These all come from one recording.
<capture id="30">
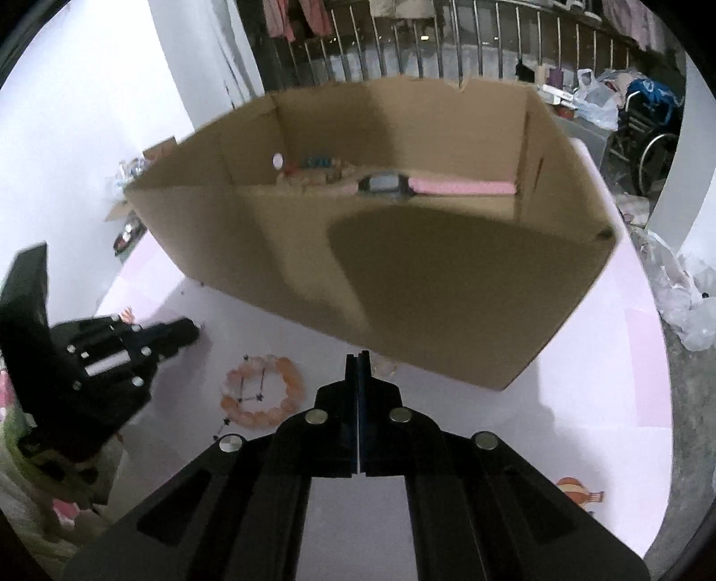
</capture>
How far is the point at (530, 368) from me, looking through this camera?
0.137 m.

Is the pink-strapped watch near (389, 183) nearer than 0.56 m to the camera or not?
Yes.

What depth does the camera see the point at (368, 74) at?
1.656 m.

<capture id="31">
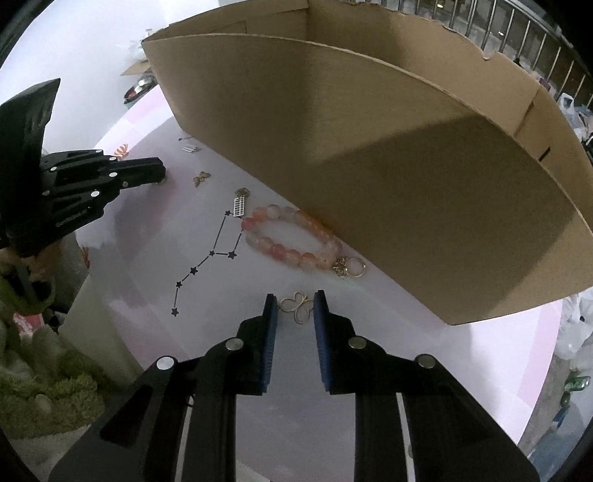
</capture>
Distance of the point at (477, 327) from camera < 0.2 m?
Yes.

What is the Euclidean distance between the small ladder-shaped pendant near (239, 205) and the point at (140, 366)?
0.143 m.

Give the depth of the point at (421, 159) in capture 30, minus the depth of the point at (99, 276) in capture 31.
0.114 m.

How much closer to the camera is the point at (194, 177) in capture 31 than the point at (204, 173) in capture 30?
0.049 m.

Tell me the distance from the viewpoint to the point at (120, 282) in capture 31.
0.146 m.

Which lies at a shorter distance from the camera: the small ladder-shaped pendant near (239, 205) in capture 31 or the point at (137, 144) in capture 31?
The small ladder-shaped pendant near (239, 205) in capture 31.

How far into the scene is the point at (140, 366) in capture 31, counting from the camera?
0.119 m.

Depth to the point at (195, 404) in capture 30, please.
0.160 m.

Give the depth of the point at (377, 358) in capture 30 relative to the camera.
0.162 m.

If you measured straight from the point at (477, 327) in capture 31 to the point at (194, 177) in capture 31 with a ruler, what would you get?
0.257 m.

